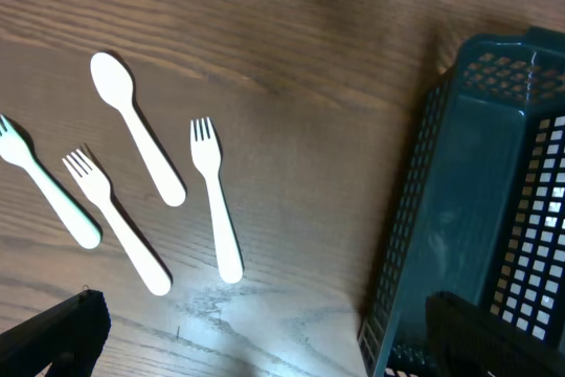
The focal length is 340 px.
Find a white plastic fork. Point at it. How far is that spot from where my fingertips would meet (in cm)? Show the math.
Where the fingertips would meet: pixel (257, 309), depth ~ 9.5 cm
White plastic fork: pixel (92, 179), depth ~ 32.8 cm
Forward = object depth - fingertip depth = 32.8 - 9.5 = 23.3 cm
Right of the fingertips ~ -16.3 cm
Down from the fingertips ~ -4.3 cm
Total distance = sqrt(forward**2 + right**2 + down**2) = sqrt(23.3**2 + (-16.3)**2 + (-4.3)**2) = 28.8 cm
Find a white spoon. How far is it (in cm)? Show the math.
Pixel: (113, 80)
Edge pixels: (98, 52), (175, 205)
Size in pixels = sqrt((175 - 98)**2 + (205 - 52)**2) = 171 px
Actual size ~ 16.3 cm
Depth = focal length * actual size / size in pixels = 340 * 16.3 / 171 = 32.4 cm
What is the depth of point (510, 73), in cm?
27.1
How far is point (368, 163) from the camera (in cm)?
32.7
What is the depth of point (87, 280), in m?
0.33
